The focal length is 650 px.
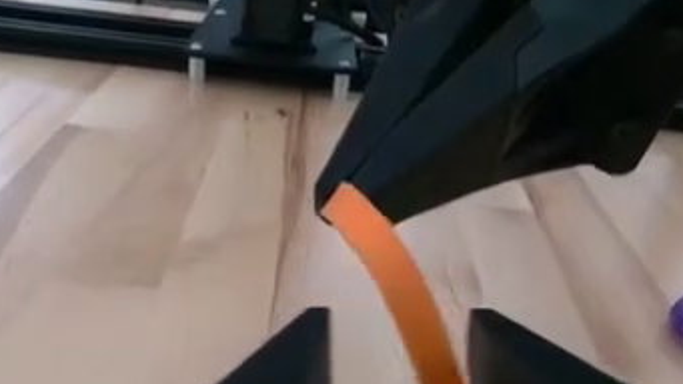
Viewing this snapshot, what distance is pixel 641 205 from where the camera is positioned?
389 mm

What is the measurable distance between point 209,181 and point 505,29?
0.25m

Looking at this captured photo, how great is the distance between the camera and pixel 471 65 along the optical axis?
0.388 feet

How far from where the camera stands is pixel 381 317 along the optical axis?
0.26m

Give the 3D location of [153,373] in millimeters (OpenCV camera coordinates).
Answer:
(-65, 63, 222)

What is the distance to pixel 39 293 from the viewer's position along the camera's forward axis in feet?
0.83

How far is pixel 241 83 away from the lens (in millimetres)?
494

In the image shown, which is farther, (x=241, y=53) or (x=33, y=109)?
(x=241, y=53)

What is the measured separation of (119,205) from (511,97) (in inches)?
9.70

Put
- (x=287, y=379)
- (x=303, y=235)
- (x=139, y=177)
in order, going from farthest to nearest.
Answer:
(x=139, y=177) > (x=303, y=235) > (x=287, y=379)

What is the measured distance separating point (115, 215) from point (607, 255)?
0.25 meters

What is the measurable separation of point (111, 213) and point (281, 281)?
0.310 feet

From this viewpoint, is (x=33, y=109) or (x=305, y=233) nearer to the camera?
(x=305, y=233)

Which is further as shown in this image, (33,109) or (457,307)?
(33,109)

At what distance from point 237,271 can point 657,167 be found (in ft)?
1.04

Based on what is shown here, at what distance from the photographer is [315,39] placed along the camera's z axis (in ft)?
1.72

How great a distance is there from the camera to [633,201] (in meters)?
0.39

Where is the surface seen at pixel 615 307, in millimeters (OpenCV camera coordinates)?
(125, 52, 291)

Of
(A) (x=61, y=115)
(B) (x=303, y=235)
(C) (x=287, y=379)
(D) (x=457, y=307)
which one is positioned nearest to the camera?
(C) (x=287, y=379)

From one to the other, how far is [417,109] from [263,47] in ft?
1.32

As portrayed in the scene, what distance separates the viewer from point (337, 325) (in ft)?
0.84

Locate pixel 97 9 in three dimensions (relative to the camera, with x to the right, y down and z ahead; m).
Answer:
(-0.212, -0.158, 0.571)

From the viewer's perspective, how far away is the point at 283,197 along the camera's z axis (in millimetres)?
346
